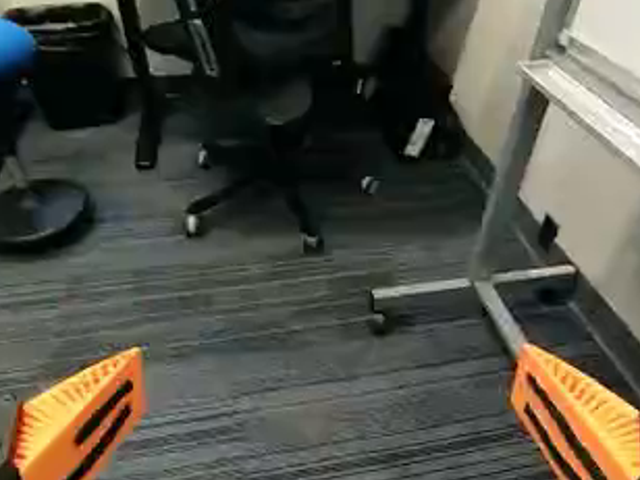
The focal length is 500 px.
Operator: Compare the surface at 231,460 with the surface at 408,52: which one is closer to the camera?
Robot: surface at 231,460
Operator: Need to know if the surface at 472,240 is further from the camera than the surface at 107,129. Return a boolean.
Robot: False
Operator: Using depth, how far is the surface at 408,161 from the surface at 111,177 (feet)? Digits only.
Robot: 3.6
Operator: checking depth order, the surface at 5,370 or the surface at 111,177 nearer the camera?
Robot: surface at 5,370
